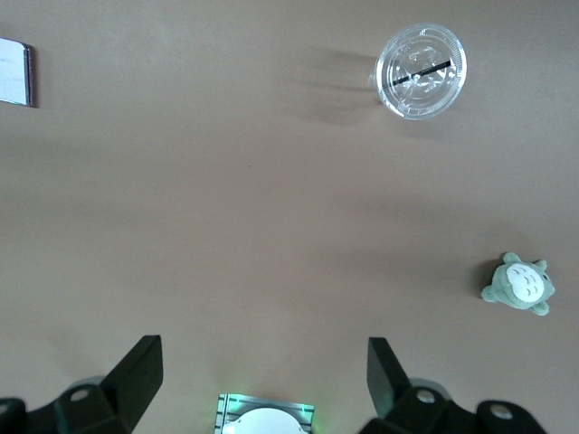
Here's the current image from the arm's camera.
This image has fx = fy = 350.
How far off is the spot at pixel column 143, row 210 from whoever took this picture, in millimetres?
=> Roughly 582 millimetres.
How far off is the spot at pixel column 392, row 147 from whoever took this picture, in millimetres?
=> Roughly 546 millimetres.
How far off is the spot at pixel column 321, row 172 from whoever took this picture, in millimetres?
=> Roughly 559 millimetres.
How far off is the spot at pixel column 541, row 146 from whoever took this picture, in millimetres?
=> Roughly 543 millimetres.
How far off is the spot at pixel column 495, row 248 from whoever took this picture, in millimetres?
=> Roughly 597 millimetres.
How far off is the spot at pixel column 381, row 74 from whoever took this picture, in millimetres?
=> Roughly 461 millimetres.
